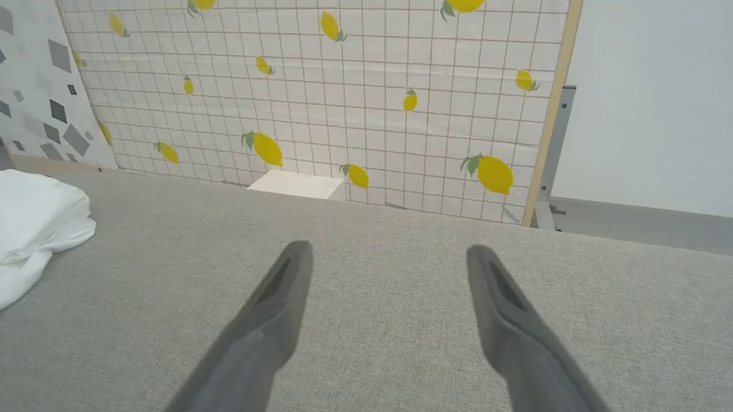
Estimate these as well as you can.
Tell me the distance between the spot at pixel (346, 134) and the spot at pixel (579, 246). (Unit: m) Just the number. 0.646
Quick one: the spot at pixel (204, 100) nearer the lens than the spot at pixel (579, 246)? no
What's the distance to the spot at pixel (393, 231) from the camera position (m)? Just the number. 0.388
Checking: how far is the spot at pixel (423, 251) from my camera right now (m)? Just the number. 0.357
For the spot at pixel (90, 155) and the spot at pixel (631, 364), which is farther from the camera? spot at pixel (90, 155)
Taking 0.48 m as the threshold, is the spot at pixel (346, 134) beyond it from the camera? yes
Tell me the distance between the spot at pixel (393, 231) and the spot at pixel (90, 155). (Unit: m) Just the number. 1.280
